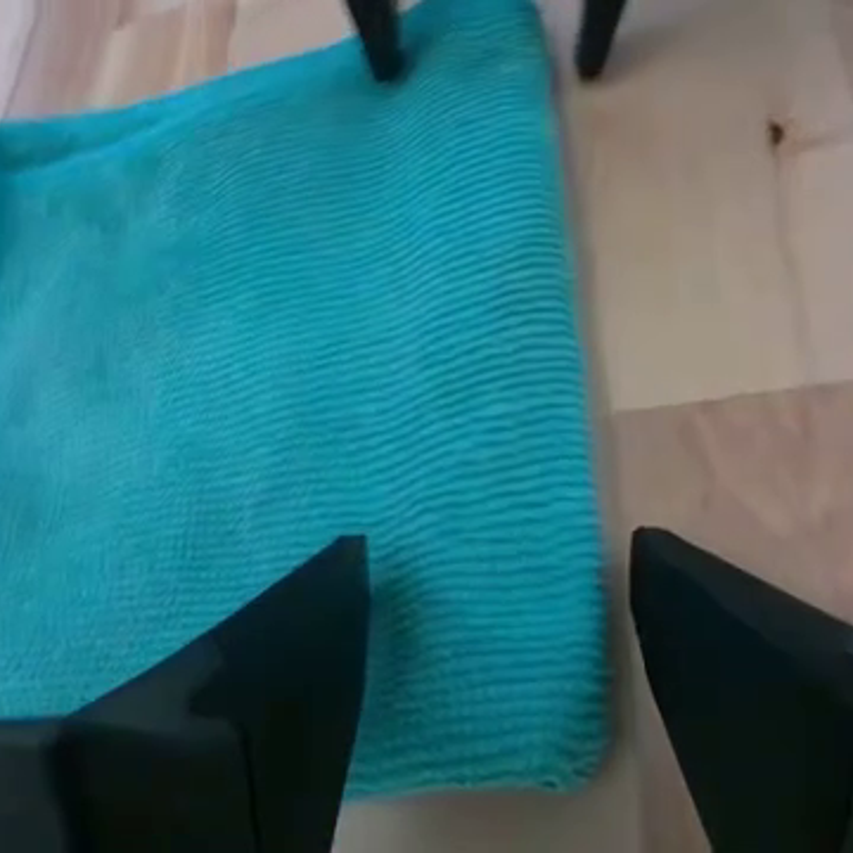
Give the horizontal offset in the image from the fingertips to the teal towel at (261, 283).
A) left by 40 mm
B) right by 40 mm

A) left by 40 mm

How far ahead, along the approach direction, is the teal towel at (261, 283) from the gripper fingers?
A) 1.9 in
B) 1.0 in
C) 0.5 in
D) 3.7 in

A) 1.9 in

